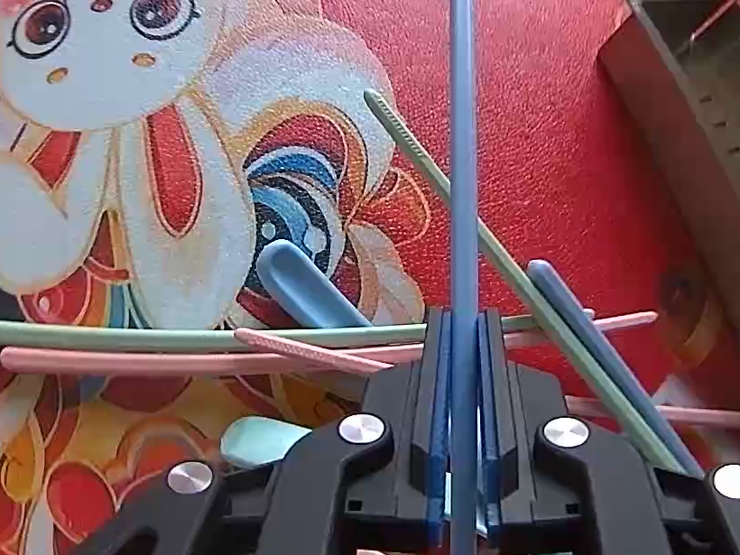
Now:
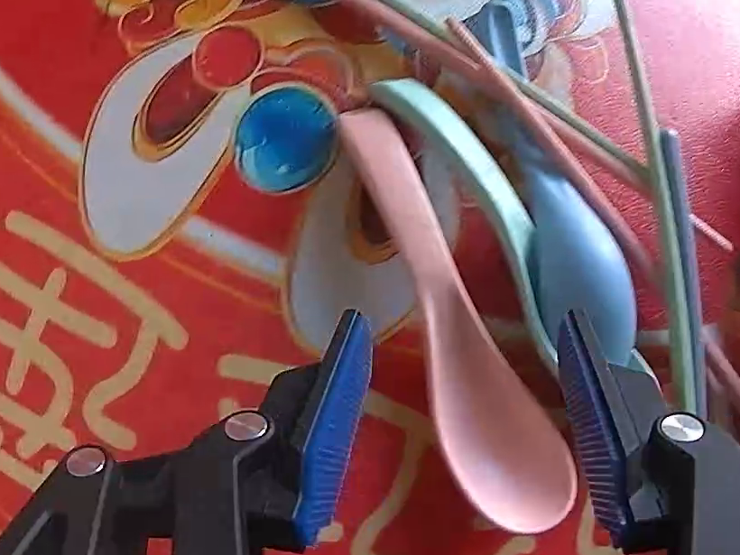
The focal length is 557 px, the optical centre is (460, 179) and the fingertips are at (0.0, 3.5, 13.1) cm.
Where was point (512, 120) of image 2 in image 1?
[369, 382]
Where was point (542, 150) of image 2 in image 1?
[411, 395]
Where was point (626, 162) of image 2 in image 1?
[515, 329]
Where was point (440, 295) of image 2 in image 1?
out of view
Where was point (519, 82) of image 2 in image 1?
[344, 337]
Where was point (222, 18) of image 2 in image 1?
[43, 465]
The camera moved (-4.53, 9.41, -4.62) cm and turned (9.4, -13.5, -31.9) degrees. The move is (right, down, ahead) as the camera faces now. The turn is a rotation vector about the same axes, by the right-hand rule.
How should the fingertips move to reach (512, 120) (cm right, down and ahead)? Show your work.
Match in image 1: (369, 382)
Lens distortion: small
Corrected for the turn = (369, 382) rotated by (-9.4, 13.5, 31.9) degrees = (371, 432)
Disparity in y = 432 - 120 = 312 px
Pixels from centre = 432 - 179 = 253 px
Depth = (focal length * move down - pixels from centre * move ahead) / disparity = (557 * 9.41 - 253 * (-4.62)) / 312 = (5241.37 - (-1168.86)) / 312 = 6410.23 / 312 = 20.5 cm
Right of the camera = (x - centre x) * depth / focal length = (512 - 460) * 20.5 / 557 = 1.9 cm
Down from the camera = (y - centre y) * depth / focal length = (120 - 179) * 20.5 / 557 = -2.2 cm
Offset = (right, down, depth) - fingertips = (1.9, -2.2, 20.5) - (0.0, 3.5, 13.1) = (1.9, -5.7, 7.4) cm
Between the fingers? no
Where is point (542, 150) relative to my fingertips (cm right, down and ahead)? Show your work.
Match in image 1: (411, 395)
Lens distortion: small
Corrected for the turn = (411, 395) rotated by (-9.4, 13.5, 31.9) degrees = (398, 471)
Disparity in y = 471 - 150 = 321 px
Pixels from centre = 471 - 179 = 292 px
Depth = (focal length * move down - pixels from centre * move ahead) / disparity = (557 * 9.41 - 292 * (-4.62)) / 321 = (5241.37 - (-1349.04)) / 321 = 6590.41 / 321 = 20.5 cm
Right of the camera = (x - centre x) * depth / focal length = (542 - 460) * 20.5 / 557 = 3.0 cm
Down from the camera = (y - centre y) * depth / focal length = (150 - 179) * 20.5 / 557 = -1.1 cm
Offset = (right, down, depth) - fingertips = (3.0, -1.1, 20.5) - (0.0, 3.5, 13.1) = (3.0, -4.6, 7.4) cm
Between the fingers? no
